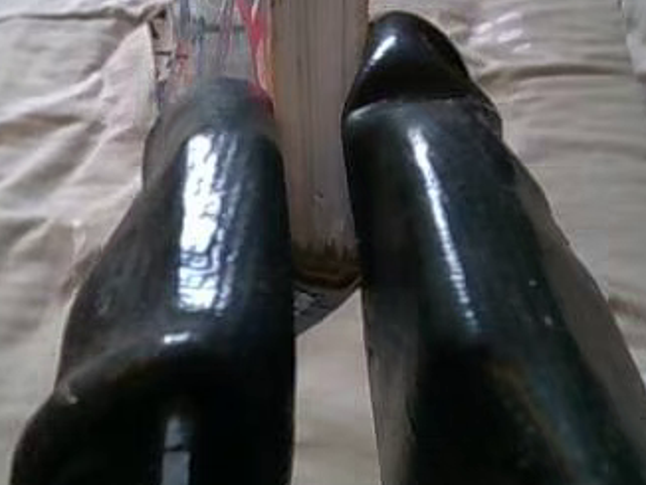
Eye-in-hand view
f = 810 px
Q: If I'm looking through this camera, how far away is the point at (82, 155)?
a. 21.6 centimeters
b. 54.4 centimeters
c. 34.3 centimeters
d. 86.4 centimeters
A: b
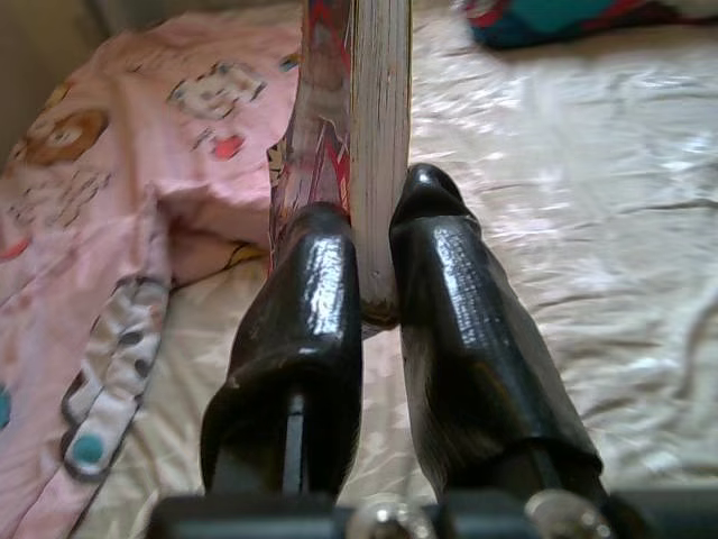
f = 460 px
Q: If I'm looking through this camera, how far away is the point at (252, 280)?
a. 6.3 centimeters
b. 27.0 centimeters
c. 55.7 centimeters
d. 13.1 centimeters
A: c
